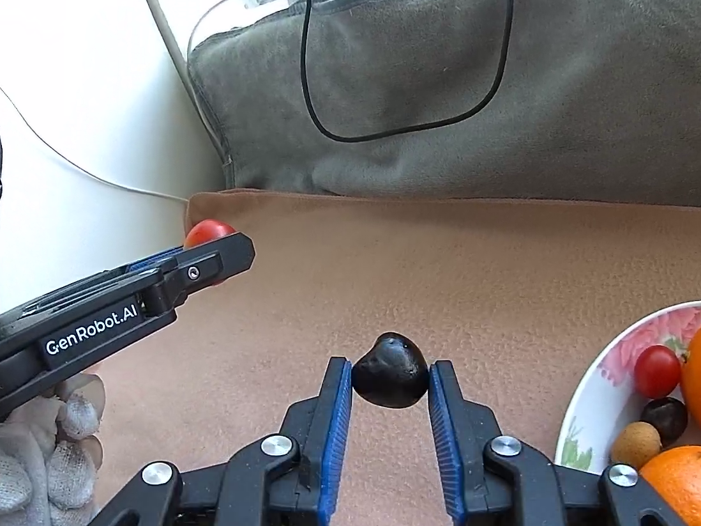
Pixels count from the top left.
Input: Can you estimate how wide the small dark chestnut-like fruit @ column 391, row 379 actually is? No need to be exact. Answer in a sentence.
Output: The real-world width of the small dark chestnut-like fruit @ column 391, row 379 is close to 0.02 m.
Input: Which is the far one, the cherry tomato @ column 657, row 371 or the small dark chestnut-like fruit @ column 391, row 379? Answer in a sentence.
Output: As for the cherry tomato @ column 657, row 371 and the small dark chestnut-like fruit @ column 391, row 379, the farther away is the cherry tomato.
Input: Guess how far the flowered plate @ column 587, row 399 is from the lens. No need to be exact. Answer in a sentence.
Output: The flowered plate @ column 587, row 399 lies at roughly 0.16 m from the camera.
